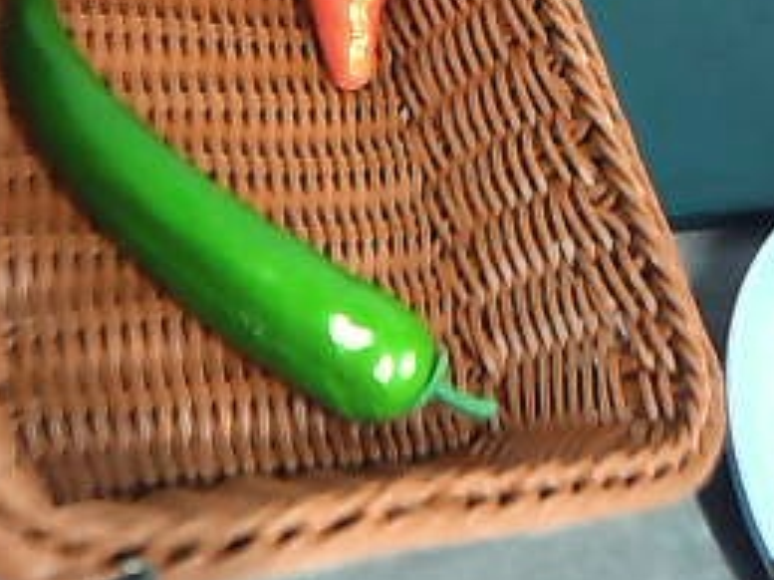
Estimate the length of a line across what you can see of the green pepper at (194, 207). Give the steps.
True size ≈ 14.5 cm
Endpoints: (0, 18), (405, 412)
Size in pixels = sqrt((405 - 0)^2 + (412 - 18)^2) = 565 px
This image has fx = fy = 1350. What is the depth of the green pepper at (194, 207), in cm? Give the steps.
Distance from the camera = focal length * true size / size in pixels = 1350 * 14.5 / 565 = 34.6 cm
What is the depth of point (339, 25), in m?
0.381
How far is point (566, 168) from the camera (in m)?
0.364
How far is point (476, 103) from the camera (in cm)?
38.4
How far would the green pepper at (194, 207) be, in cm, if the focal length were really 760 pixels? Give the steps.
Distance from the camera = focal length * true size / size in pixels = 760 * 14.5 / 565 = 19.5 cm
